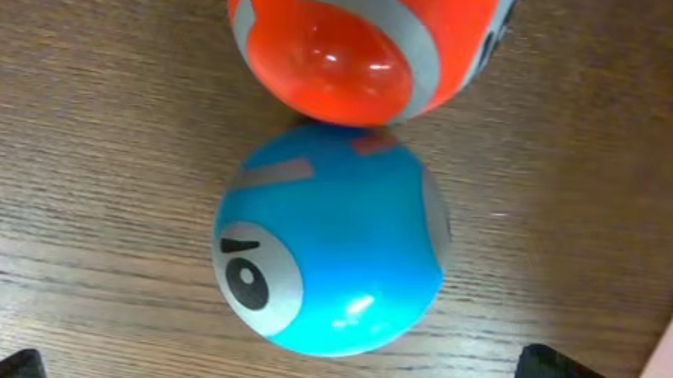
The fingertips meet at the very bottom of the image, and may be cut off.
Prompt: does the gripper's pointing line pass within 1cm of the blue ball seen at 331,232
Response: no

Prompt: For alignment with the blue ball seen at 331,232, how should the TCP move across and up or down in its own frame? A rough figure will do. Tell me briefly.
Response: The gripper should go 1cm right and 2cm up.

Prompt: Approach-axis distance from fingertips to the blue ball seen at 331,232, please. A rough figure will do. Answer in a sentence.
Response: Moving straight along its axis, the tool tip reaches the level of the blue ball seen at 331,232 after 2cm.

